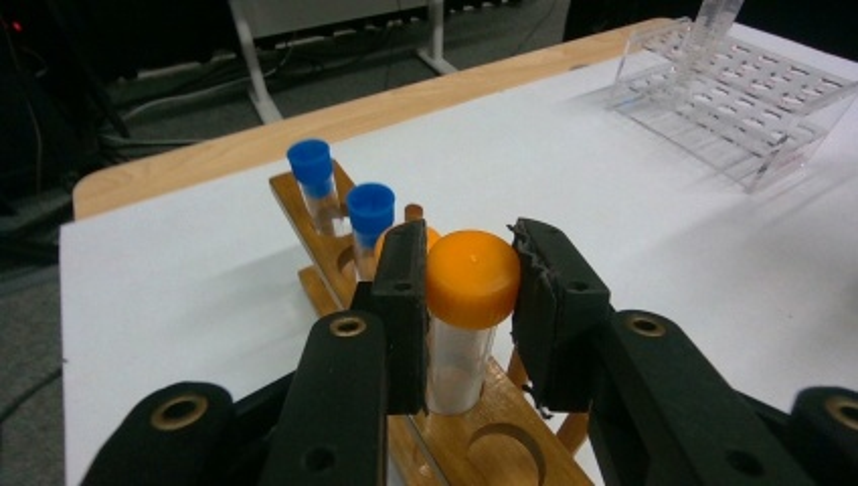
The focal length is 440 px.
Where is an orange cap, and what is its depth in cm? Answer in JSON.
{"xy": [472, 262], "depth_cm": 9.1}
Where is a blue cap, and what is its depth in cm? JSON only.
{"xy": [308, 154], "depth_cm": 16.8}
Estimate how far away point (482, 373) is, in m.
0.112
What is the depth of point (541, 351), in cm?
8.2
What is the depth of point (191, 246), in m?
0.303
